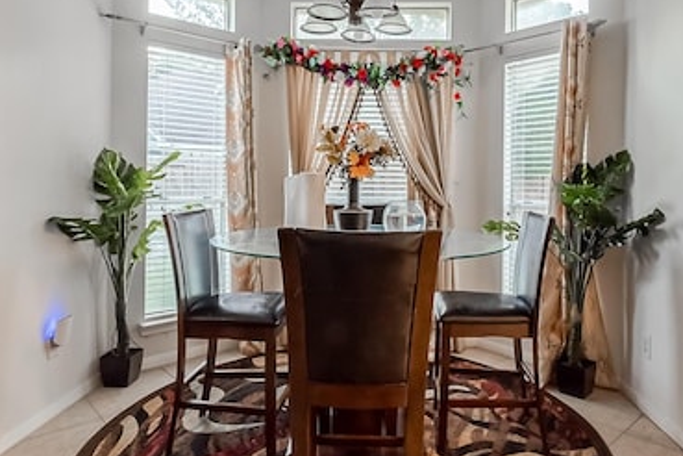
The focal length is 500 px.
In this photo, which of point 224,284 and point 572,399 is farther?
point 224,284

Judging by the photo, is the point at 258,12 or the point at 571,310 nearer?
the point at 571,310

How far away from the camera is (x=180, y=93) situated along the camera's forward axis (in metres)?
3.43

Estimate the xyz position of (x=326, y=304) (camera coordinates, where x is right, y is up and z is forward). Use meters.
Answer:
(-0.04, -0.23, 1.61)

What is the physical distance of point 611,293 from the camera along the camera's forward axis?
118 inches

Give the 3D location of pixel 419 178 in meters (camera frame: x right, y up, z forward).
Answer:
(0.57, 0.37, 3.57)

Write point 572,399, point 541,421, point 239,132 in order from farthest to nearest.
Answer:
point 239,132
point 572,399
point 541,421

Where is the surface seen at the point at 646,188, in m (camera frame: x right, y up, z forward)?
(1.68, 0.23, 2.62)

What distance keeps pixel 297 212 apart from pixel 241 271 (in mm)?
916

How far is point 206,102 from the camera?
3.54 m

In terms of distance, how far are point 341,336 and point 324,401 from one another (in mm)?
212

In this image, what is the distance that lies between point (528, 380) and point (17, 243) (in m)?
2.80

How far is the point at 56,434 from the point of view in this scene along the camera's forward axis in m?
2.59

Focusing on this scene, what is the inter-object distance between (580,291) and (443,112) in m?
1.52

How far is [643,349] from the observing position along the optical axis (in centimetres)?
273

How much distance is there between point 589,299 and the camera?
3012mm

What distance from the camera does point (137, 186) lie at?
2.95 metres

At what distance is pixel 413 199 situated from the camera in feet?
11.9

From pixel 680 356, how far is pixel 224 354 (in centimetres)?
274

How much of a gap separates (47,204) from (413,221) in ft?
6.26

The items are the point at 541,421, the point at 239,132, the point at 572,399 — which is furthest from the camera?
the point at 239,132

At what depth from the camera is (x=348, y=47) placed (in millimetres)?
3590

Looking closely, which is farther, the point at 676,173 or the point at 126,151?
the point at 126,151
